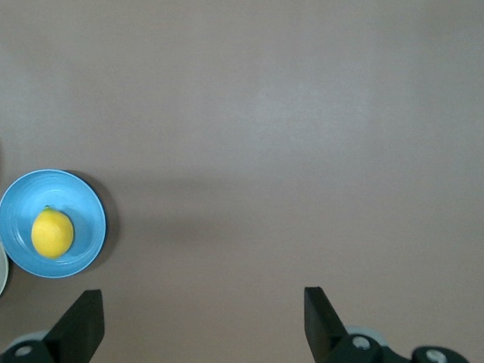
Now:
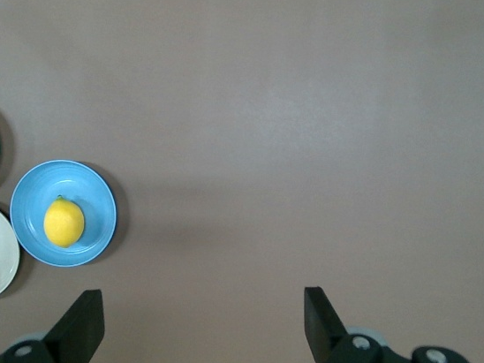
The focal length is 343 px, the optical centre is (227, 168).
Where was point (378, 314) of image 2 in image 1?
[375, 317]
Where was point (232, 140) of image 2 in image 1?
[222, 145]
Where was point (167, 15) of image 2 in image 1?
[152, 18]
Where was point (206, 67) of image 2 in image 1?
[193, 70]
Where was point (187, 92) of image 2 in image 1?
[175, 96]
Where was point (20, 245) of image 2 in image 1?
[9, 258]
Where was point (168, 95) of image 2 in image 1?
[155, 100]
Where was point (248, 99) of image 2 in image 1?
[237, 102]
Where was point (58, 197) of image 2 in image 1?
[46, 207]
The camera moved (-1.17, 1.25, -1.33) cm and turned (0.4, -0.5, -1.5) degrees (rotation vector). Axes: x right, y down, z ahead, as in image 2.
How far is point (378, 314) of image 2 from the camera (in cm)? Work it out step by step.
In image 1: (375, 317)
Lens distortion: small
With the camera's turn undone = (375, 317) rotated by (-0.4, 0.5, 1.5) degrees = (375, 324)
Parallax in y = 324 - 314 = 10 px
Pixels from centre = 324 - 168 = 156 px
Depth = (focal length · move down - pixels from centre · move ahead) / parallax = (343 · 1.25 - 156 · (-1.33)) / 10 = (428.75 - (-207.48)) / 10 = 636.23 / 10 = 63.6 cm
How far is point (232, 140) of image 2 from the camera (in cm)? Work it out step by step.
In image 1: (222, 145)
Lens distortion: small
With the camera's turn undone = (222, 145) rotated by (-0.4, 0.5, 1.5) degrees = (226, 147)
Parallax in y = 147 - 140 = 7 px, too small to triangulate
Depth ≈ 62.9 cm
